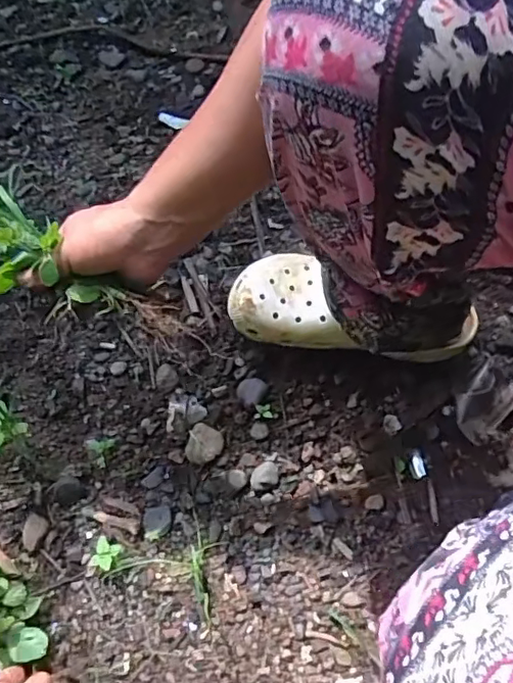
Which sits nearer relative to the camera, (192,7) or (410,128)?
(410,128)

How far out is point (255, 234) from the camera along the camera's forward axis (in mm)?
719

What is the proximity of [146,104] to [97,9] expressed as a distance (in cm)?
21.5

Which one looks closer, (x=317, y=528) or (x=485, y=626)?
(x=485, y=626)

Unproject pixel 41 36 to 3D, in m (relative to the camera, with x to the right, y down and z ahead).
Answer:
(-0.327, -0.462, 0.873)

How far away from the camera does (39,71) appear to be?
0.862m

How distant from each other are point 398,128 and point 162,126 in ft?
2.077

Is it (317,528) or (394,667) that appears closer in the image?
(394,667)

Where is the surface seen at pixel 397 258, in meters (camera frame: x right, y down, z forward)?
(0.069, -0.040, 0.285)

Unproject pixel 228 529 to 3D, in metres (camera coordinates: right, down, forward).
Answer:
(-0.029, 0.195, 0.578)

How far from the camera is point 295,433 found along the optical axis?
2.044ft

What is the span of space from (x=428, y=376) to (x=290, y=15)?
478 mm

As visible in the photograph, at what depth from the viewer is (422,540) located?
1.848 ft

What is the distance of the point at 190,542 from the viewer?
572 millimetres

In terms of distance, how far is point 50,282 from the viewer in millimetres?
432

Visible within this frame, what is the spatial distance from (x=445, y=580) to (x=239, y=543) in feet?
1.028

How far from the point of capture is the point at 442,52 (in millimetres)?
212

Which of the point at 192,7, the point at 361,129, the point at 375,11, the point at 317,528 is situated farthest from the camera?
the point at 192,7

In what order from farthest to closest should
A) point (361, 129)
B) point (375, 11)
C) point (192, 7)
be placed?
1. point (192, 7)
2. point (361, 129)
3. point (375, 11)

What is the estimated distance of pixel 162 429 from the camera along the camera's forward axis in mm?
624

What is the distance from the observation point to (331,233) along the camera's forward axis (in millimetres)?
312

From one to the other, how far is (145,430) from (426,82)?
19.30 inches

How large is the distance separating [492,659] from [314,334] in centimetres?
38.9
